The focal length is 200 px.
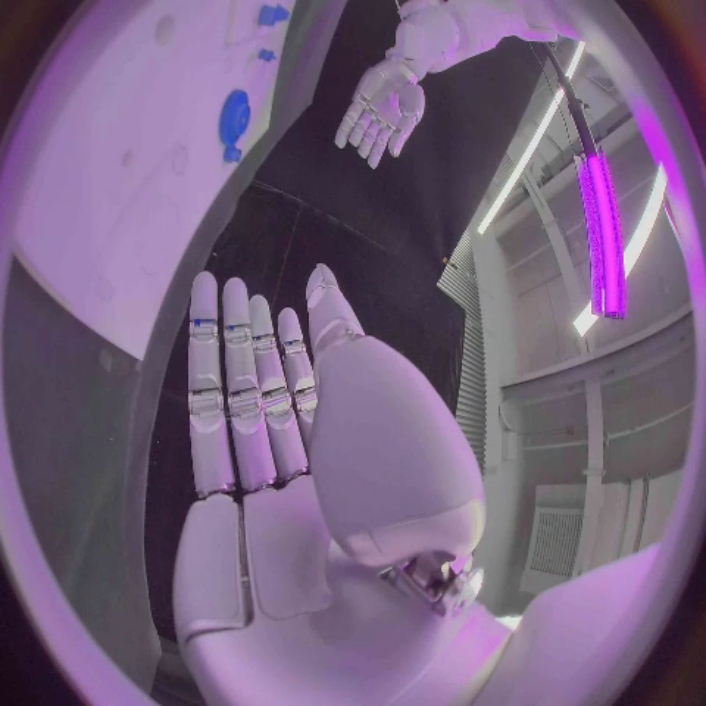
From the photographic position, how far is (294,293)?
78.0 centimetres

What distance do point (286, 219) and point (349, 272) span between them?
0.35m

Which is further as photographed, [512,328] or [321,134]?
[512,328]

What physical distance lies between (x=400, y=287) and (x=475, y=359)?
0.82m

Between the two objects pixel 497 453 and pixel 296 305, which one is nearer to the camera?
pixel 296 305

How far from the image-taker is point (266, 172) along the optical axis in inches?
28.43

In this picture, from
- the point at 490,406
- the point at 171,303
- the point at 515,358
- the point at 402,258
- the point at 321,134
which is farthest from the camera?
the point at 515,358

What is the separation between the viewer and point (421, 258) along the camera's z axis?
1148 millimetres

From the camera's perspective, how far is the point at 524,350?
1.60 metres

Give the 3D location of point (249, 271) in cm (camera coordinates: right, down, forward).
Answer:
(-37.0, -24.8, 68.3)

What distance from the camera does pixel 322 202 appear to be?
2.833ft

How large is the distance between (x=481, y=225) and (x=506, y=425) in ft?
5.36

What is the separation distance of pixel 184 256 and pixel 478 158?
1.21m

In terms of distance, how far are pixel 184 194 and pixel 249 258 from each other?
58.1cm

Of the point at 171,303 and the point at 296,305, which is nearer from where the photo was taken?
the point at 171,303

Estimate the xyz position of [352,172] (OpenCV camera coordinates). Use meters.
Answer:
(0.027, -0.675, 0.790)

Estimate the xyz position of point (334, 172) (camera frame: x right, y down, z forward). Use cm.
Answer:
(-5.5, -66.6, 78.0)

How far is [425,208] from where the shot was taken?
0.93 m

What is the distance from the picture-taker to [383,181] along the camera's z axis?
0.83 m

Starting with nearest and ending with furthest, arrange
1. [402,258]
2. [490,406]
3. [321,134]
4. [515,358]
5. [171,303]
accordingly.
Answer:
[171,303] → [321,134] → [402,258] → [490,406] → [515,358]

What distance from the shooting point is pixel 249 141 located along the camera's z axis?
0.811ft

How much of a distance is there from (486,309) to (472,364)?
574 mm

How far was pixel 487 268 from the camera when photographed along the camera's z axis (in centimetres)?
173.4
